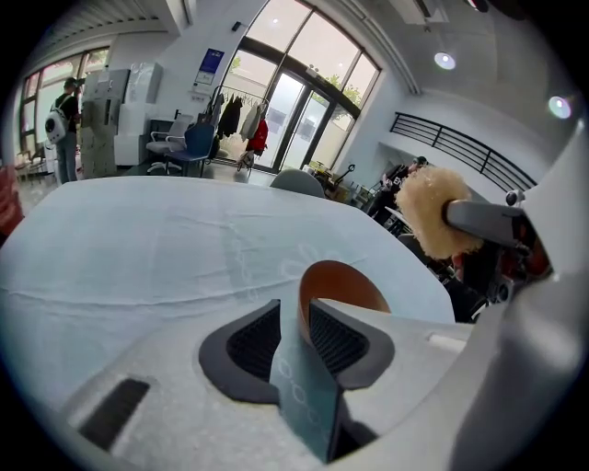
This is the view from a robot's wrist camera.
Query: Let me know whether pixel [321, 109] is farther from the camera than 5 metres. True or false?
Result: False.
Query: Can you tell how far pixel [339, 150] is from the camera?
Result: Approx. 3.72 metres.
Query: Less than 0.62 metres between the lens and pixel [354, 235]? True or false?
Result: True.
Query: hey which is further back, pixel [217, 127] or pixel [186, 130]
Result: Pixel [217, 127].
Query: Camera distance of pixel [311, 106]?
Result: Approx. 2.74 metres.
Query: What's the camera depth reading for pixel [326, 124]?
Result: Approx. 3.12 metres.
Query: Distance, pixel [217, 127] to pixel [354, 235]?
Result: Approx. 2.96 metres.
